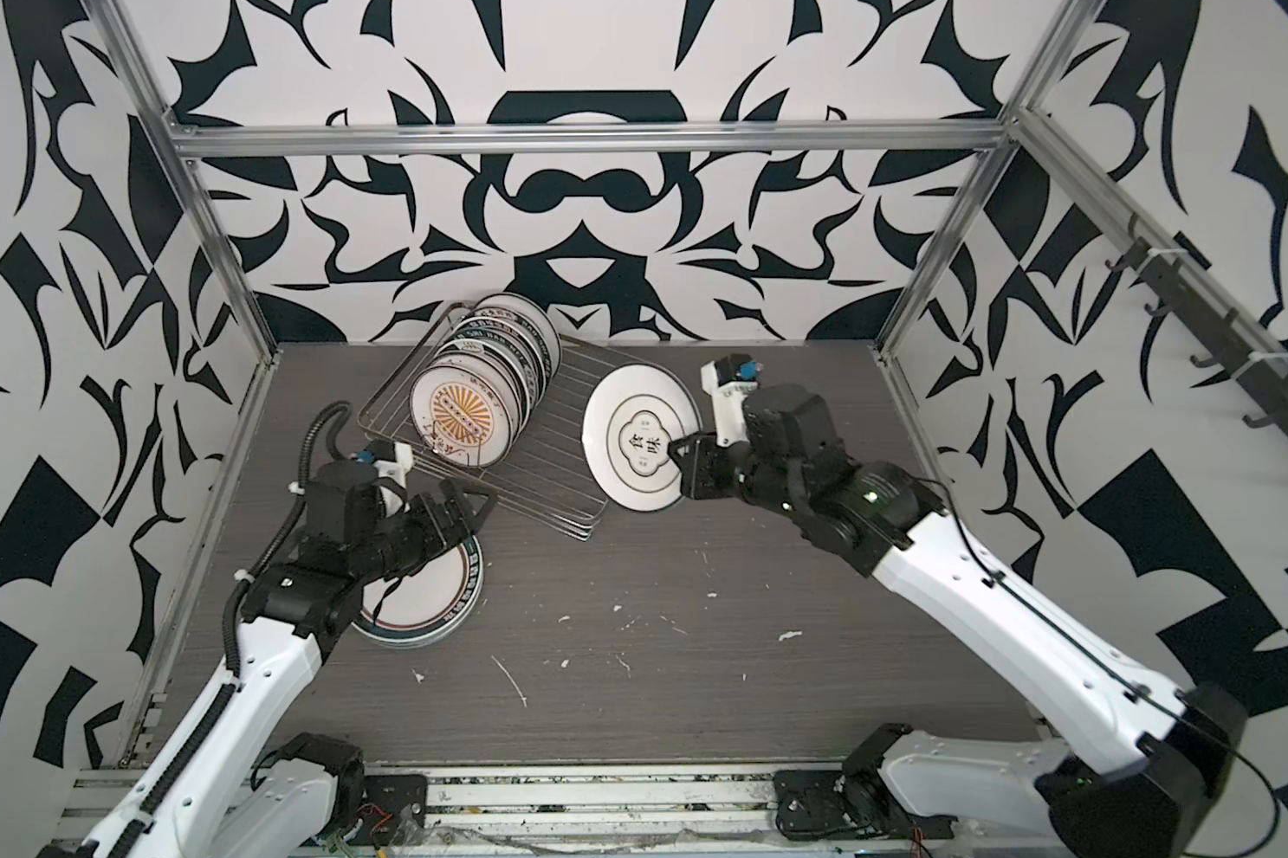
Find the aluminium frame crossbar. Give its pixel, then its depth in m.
(184, 137), 0.931 m
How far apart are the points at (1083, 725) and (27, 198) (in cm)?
103.8
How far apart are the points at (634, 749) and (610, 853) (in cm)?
11.2
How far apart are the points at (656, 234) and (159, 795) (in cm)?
96.4
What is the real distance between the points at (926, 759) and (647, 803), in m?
0.314
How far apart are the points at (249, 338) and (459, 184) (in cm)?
50.7
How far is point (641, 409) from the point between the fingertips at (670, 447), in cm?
5.8
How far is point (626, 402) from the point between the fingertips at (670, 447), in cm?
8.2
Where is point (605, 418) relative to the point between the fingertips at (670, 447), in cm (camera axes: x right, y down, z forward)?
-7.0, -3.2, 6.1
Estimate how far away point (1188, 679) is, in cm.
69.1
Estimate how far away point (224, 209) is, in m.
1.051
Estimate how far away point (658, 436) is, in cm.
76.7
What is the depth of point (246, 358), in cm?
125.1
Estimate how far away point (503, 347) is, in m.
0.994
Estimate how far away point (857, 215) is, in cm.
107.3
